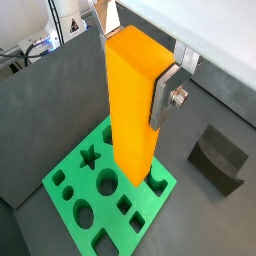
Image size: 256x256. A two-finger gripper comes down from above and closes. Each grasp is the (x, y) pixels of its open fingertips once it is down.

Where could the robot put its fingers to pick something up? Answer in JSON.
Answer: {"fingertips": [[197, 170], [212, 157]]}

